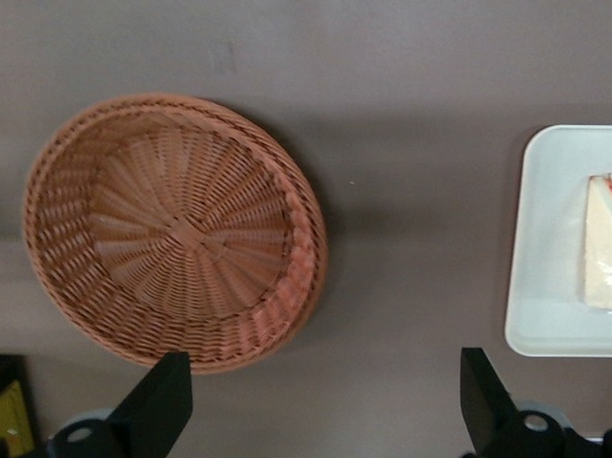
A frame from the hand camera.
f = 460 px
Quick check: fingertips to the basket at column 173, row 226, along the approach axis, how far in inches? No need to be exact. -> 12 inches
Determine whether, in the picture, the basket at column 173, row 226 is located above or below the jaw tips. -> above
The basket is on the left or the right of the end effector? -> left
